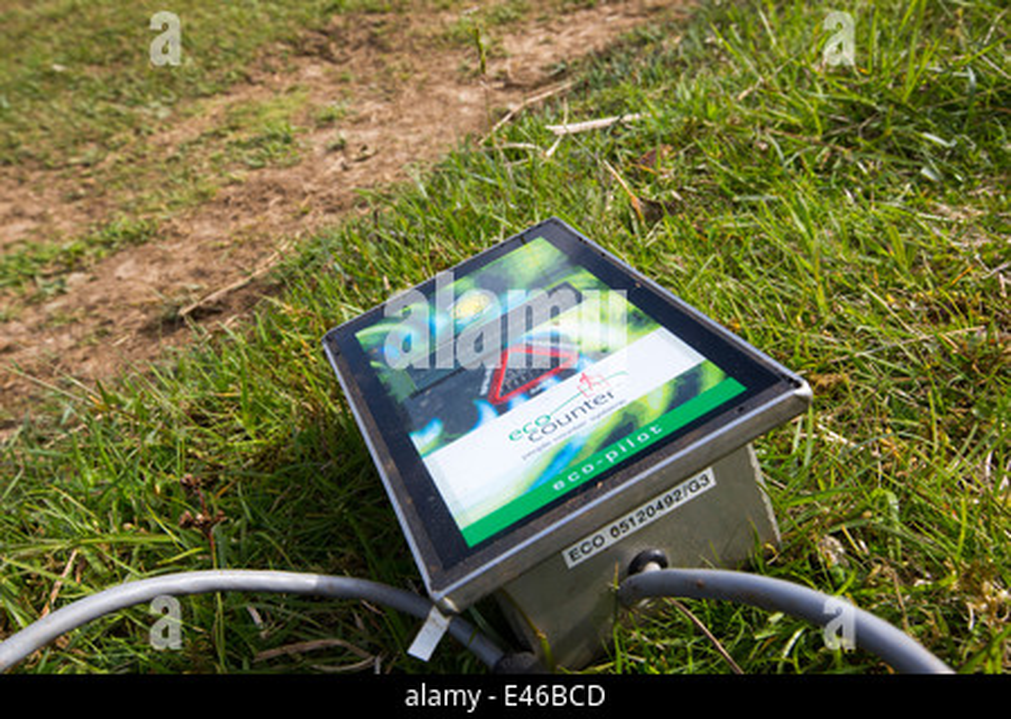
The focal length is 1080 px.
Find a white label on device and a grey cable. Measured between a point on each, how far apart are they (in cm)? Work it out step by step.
White label on device: at (639, 517), depth ≈ 43.8 cm
Grey cable: at (785, 603), depth ≈ 39.6 cm
Gap in the image plane ≈ 5.4 cm
Depth gap = 43.8 - 39.6 = 4.2 cm
Total distance = √(gap in the image plane² + depth gap²) = √(5.4² + 4.2²) = 6.8 cm
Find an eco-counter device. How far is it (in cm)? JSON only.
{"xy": [562, 430], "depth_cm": 44.5}
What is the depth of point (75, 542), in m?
0.541
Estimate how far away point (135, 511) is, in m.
0.562
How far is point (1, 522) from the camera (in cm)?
59.1
